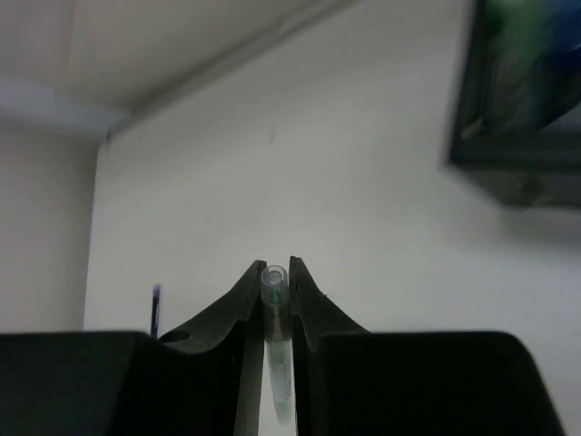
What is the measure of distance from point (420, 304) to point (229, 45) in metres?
0.440

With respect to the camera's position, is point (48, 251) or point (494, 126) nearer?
point (494, 126)

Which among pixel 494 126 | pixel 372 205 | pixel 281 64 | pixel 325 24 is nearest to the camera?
pixel 494 126

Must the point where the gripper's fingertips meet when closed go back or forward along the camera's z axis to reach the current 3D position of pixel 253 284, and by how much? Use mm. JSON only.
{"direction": "back", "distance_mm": 37}

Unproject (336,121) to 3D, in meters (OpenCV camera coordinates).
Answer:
(0.045, -0.101, 0.367)

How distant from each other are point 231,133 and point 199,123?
82 mm

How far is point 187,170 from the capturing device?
0.534m

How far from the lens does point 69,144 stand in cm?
82.4

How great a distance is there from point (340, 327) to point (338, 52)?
361mm

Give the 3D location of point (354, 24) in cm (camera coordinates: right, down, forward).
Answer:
(6.4, -20.1, 36.7)

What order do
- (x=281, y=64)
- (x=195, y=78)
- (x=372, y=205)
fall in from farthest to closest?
(x=195, y=78) → (x=281, y=64) → (x=372, y=205)

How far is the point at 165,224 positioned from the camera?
1.824 ft

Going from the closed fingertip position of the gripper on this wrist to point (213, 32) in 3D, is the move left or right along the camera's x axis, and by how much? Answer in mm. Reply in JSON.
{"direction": "left", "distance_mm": 102}

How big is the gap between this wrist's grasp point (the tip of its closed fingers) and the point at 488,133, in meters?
0.106

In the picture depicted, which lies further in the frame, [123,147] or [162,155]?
[123,147]

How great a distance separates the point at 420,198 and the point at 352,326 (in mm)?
242

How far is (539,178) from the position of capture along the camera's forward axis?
15.2 cm

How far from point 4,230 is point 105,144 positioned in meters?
0.258

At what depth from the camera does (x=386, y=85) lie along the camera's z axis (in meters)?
0.334

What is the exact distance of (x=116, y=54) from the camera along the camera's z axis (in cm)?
53.9

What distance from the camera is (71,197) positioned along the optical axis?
0.808 meters

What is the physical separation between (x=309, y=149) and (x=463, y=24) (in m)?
0.177

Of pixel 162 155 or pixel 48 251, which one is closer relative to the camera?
pixel 162 155

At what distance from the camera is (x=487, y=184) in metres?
0.186

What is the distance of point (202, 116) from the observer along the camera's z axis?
524 millimetres

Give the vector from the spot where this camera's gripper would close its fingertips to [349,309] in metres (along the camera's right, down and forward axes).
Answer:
(0.058, 0.063, 0.183)

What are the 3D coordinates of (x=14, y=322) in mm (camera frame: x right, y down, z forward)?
(-543, 198, 692)
